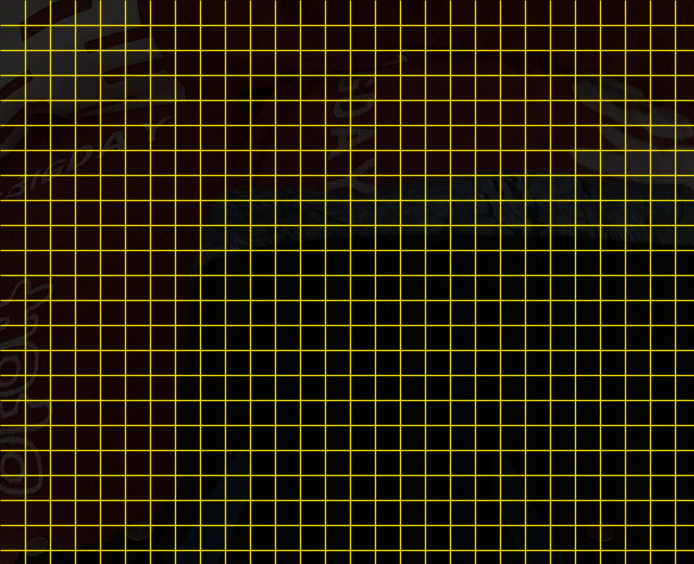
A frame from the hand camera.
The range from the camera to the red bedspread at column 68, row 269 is 25 cm.
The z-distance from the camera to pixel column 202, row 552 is 7 cm.
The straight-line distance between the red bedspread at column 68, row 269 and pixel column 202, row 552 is 27 cm.
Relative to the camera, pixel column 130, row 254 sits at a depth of 26 cm.
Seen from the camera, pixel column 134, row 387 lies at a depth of 22 cm.
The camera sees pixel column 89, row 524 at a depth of 19 cm.
